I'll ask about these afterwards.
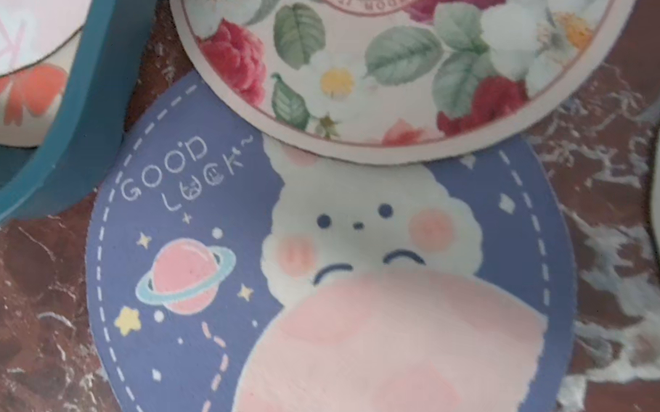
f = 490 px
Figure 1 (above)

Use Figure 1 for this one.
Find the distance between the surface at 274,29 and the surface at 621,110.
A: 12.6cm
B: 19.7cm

A

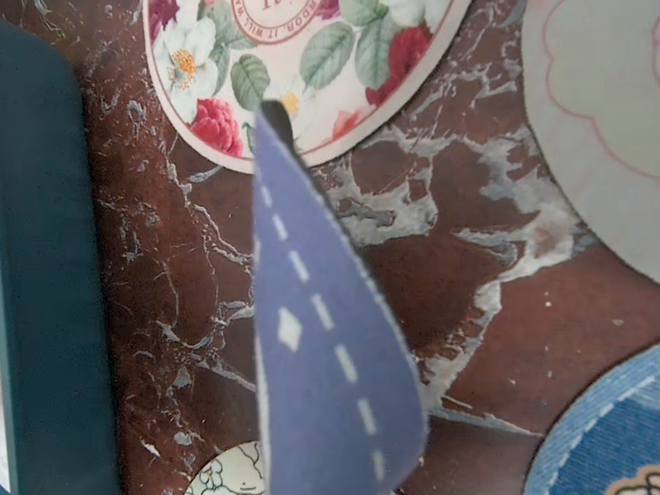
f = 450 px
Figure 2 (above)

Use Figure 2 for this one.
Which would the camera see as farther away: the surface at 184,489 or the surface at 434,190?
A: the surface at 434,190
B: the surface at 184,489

B

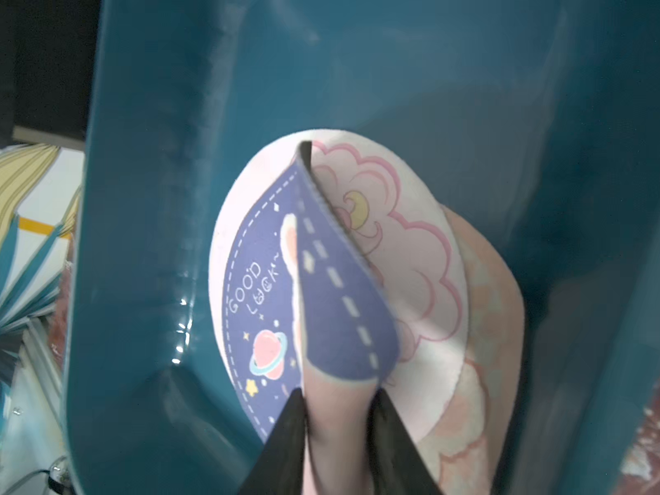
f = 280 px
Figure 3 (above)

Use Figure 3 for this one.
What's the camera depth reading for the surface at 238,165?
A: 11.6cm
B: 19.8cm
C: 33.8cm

B

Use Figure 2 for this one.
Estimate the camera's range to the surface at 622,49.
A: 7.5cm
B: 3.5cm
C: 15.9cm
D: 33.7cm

C

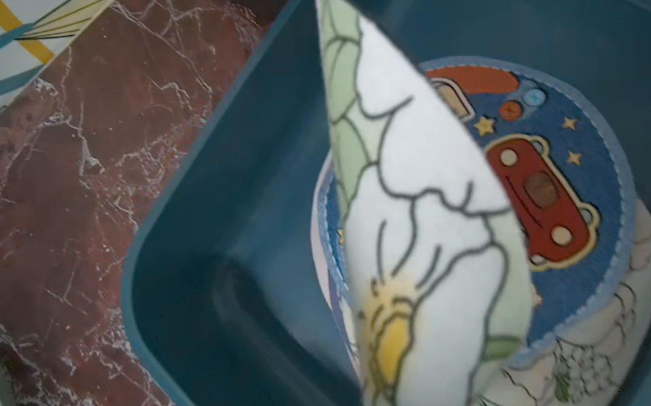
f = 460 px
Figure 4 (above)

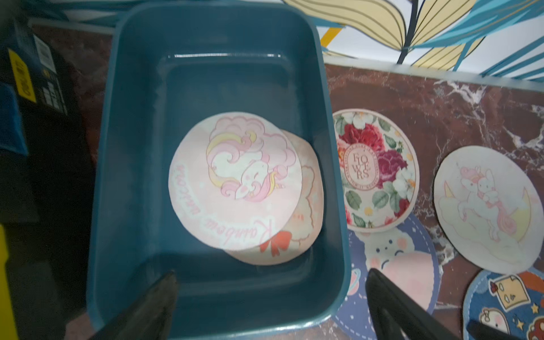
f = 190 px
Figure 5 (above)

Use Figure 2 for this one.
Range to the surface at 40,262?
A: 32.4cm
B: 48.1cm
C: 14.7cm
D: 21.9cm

D

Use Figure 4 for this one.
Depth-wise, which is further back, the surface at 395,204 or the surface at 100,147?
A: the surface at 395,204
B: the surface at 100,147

B

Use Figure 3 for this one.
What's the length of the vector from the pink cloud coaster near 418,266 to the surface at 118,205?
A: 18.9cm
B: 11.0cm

A

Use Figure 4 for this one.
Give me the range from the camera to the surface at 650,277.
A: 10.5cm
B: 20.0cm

B

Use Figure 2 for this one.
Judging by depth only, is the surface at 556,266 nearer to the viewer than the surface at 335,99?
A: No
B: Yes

B

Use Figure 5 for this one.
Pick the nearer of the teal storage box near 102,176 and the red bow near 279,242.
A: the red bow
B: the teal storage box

B

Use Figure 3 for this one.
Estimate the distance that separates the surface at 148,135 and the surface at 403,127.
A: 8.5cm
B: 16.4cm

B

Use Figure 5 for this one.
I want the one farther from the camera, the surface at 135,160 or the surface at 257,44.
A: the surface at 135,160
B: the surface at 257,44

B

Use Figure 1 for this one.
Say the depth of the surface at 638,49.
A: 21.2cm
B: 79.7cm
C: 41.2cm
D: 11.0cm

A

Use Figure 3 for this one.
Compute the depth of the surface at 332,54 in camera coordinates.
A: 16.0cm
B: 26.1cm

A

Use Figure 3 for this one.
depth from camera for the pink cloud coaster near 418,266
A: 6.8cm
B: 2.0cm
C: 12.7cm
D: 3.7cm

C

